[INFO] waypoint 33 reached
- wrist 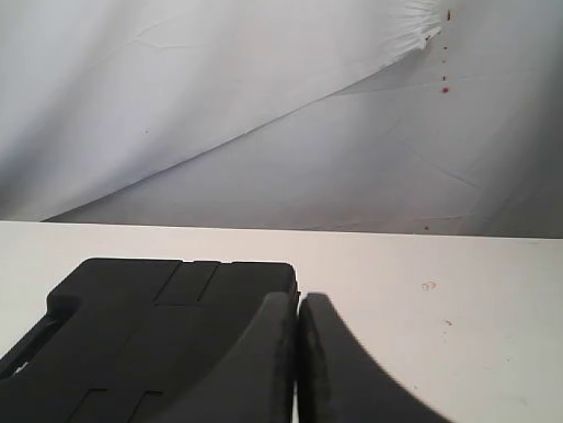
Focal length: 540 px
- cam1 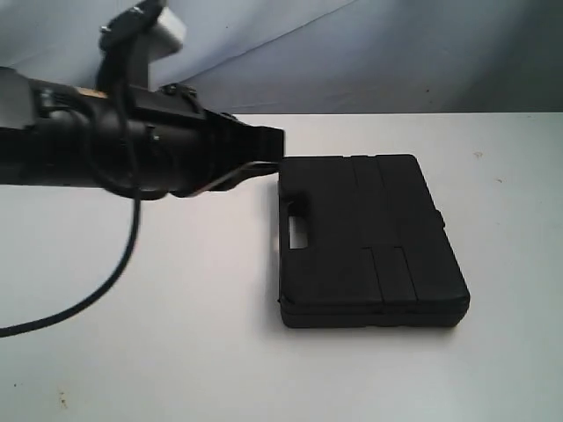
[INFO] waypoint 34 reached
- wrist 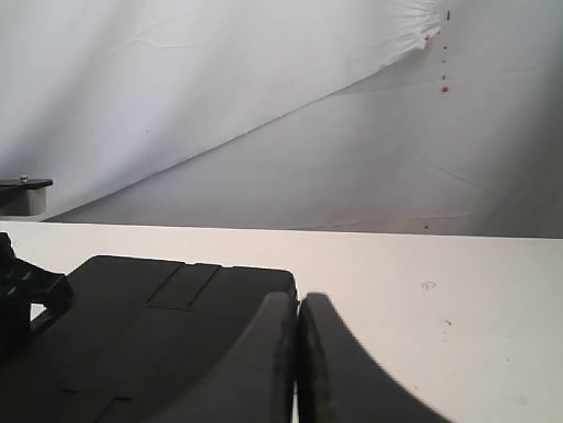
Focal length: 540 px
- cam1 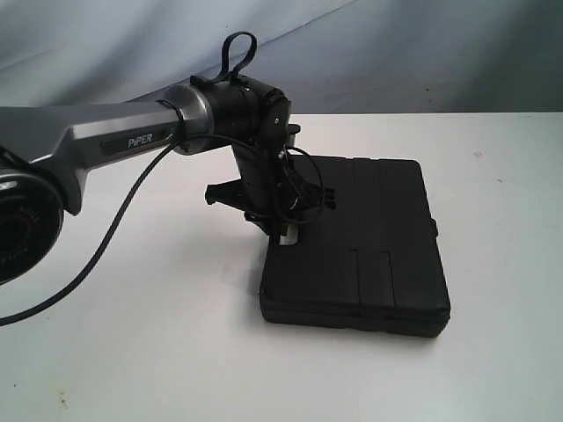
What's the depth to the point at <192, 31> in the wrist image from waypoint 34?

It's roughly 87.0 centimeters from the lens.

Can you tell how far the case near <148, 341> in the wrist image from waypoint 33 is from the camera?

I'd estimate 41.4 centimeters.

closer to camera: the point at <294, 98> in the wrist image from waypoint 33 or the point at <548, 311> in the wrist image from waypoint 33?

The point at <548, 311> in the wrist image from waypoint 33 is closest.

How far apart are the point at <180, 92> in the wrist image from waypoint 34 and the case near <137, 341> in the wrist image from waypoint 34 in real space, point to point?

About 58.5 centimeters.

